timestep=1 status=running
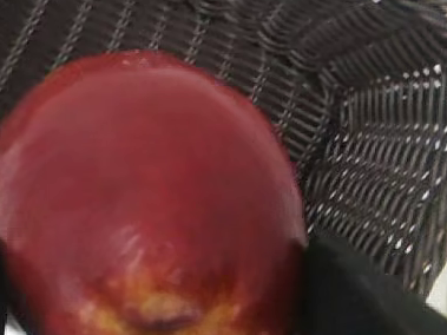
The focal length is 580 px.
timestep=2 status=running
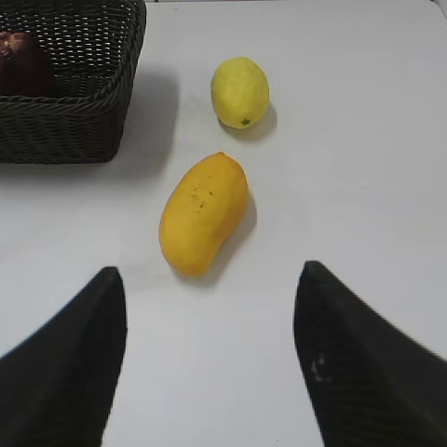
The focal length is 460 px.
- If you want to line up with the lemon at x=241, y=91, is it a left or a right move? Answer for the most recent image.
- right
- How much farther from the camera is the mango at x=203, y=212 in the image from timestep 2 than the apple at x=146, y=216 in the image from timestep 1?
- 266 mm
